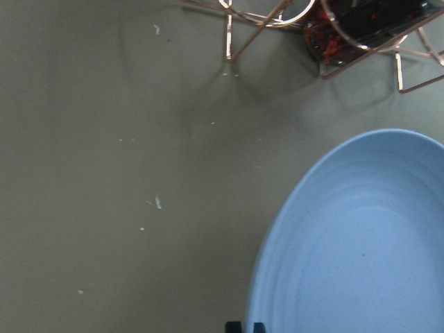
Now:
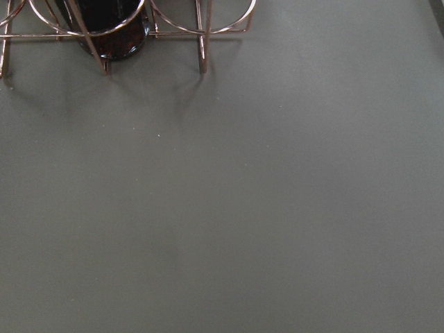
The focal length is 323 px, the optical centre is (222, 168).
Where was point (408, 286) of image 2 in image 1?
out of view
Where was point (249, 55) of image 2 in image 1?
[428, 81]
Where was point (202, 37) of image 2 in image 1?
[396, 55]
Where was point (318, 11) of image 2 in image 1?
out of view
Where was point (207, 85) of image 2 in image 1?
[398, 105]
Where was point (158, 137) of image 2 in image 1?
hidden
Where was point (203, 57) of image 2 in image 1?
[399, 77]
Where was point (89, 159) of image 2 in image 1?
[308, 164]
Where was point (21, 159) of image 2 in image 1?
[250, 154]
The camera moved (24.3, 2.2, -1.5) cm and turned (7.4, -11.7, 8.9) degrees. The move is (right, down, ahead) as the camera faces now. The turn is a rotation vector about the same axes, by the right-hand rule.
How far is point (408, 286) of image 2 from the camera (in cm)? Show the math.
In image 1: out of view, so can't triangulate
Estimated depth ≈ 26.9 cm
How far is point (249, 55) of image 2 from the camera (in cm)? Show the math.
In image 1: (428, 81)
Lens distortion: small
Corrected for the turn = (428, 81) rotated by (-7.4, 11.7, -8.9) degrees = (510, 74)
Disparity in x = 510 − 249 = 261 px
Pixels from centre = 510 − 222 = 288 px
Depth = (focal length × move right − pixels from centre × move ahead) ÷ disparity = (323 × 24.3 − 288 × (-1.5)) ÷ 261 = (7848.9 − (-432)) ÷ 261 = 8280.9 ÷ 261 = 31.7 cm
